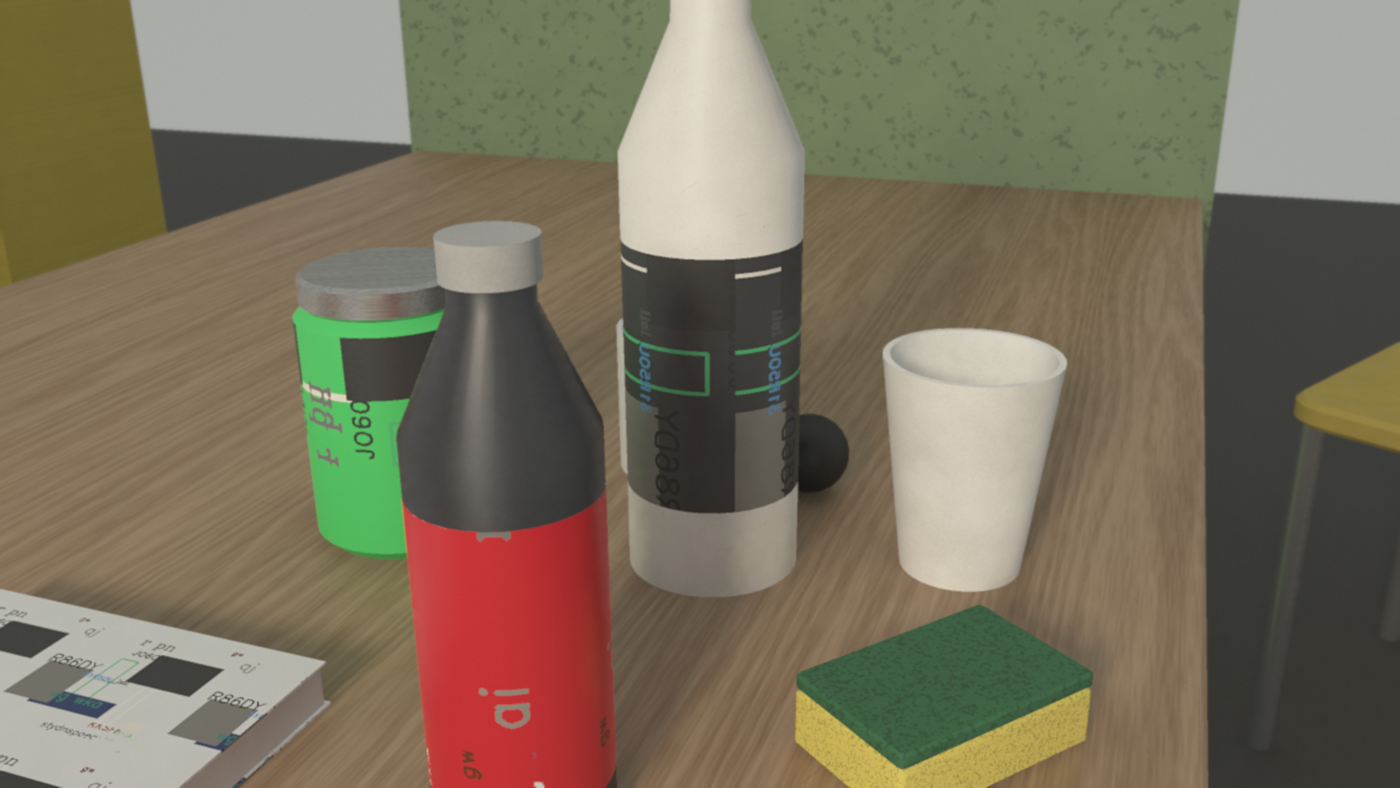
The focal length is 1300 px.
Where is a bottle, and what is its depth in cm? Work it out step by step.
Pixel: (507, 531)
Opposite edges: (403, 511), (606, 502)
Size in pixels = sqrt((606 - 403)^2 + (511 - 502)^2) = 203 px
Physical size: about 5.9 cm
Depth = focal length * physical size / size in pixels = 1300 * 5.9 / 203 = 37.8 cm
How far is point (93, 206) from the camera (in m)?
1.93
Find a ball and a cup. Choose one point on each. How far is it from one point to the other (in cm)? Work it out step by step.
Ball: pixel (820, 453), depth: about 63.6 cm
Cup: pixel (968, 450), depth: about 53.1 cm
Difference in the image plane: about 5.1 cm
Depth difference = 63.6 - 53.1 = 10.5 cm
Distance = sqrt(difference in the image plane^2 + depth difference^2) = sqrt(5.1^2 + 10.5^2) = 11.7 cm
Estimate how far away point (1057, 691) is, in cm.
44.2
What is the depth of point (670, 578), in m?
0.56
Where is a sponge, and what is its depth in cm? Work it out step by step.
Pixel: (943, 705)
Opposite edges: (816, 758), (1074, 660)
Size in pixels = sqrt((1074 - 816)^2 + (758 - 660)^2) = 276 px
Physical size: about 9.8 cm
Depth = focal length * physical size / size in pixels = 1300 * 9.8 / 276 = 46.2 cm
